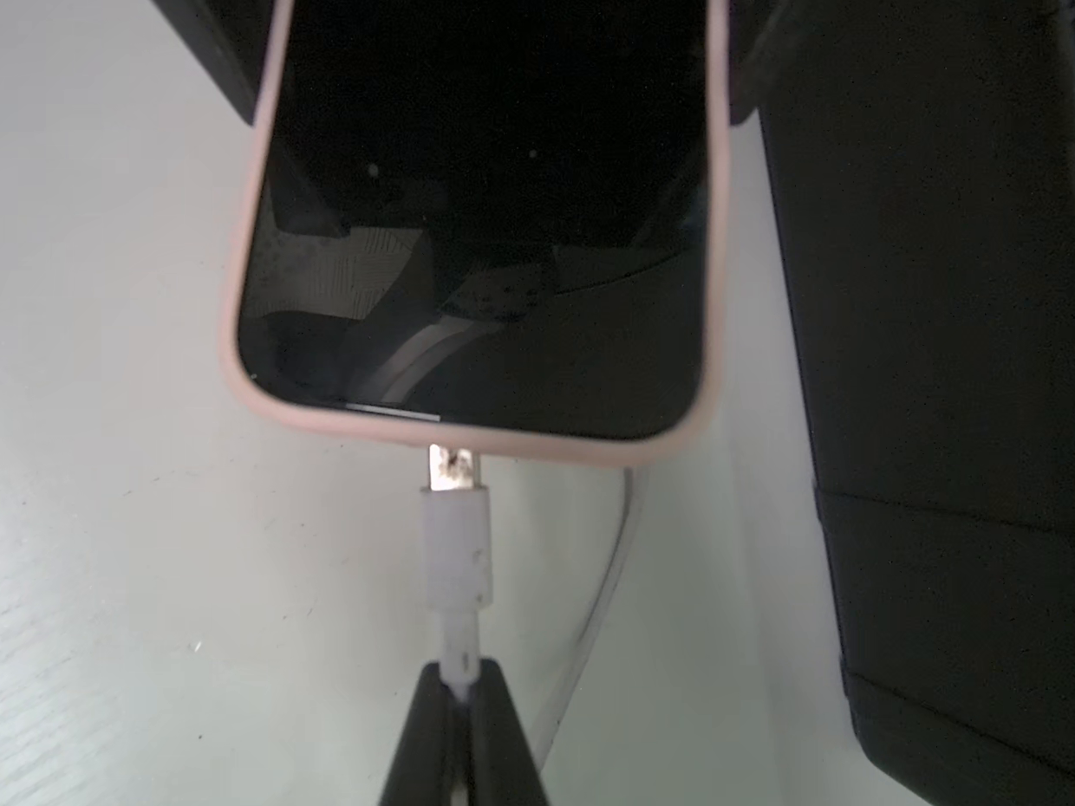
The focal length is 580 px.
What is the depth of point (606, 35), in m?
0.08
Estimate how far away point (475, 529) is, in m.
0.09
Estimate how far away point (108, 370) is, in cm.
15.5
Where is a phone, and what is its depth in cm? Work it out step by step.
Location: (476, 293)
Edges: (256, 139), (728, 162)
Span in pixels = √((728 - 256)² + (162 - 139)²) = 473 px
True span ≈ 6.7 cm
Distance from the camera = focal length × true span / span in pixels = 580 × 6.7 / 473 = 8.2 cm
